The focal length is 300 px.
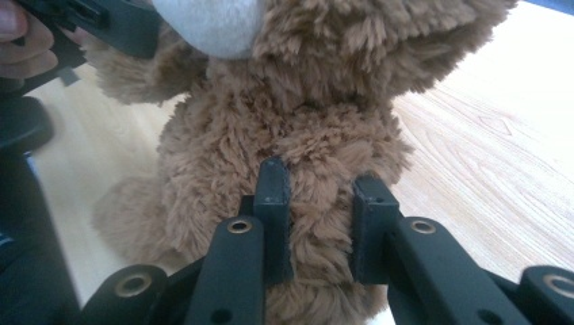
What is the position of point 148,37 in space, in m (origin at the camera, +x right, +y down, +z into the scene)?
(-0.058, -0.053, 0.123)

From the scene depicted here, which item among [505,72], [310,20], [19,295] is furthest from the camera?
[505,72]

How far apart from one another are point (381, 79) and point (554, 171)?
258 mm

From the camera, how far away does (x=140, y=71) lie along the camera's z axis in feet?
0.454

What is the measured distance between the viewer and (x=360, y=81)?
91mm

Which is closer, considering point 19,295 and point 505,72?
point 19,295

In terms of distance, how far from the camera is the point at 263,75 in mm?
93

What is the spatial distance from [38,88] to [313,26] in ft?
1.637

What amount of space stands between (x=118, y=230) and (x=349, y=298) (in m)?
0.255

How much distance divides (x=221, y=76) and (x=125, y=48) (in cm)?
6.1

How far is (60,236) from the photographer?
280 mm

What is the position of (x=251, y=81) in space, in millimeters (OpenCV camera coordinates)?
(-11, -26, 95)

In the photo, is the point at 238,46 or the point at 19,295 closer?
the point at 238,46

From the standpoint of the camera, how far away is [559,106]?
0.286 m

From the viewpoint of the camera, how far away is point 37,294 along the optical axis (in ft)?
0.841

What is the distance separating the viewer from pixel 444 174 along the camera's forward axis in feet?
0.859

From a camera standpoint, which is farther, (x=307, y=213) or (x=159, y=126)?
(x=159, y=126)

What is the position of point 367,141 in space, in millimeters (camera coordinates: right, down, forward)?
(26, -6, 93)

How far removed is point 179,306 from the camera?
6.1 cm

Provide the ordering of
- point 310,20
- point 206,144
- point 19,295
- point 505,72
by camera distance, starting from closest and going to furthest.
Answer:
1. point 310,20
2. point 206,144
3. point 19,295
4. point 505,72

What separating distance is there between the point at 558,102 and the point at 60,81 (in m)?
0.611

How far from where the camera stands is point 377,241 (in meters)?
0.078

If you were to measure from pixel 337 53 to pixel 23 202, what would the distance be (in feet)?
1.238
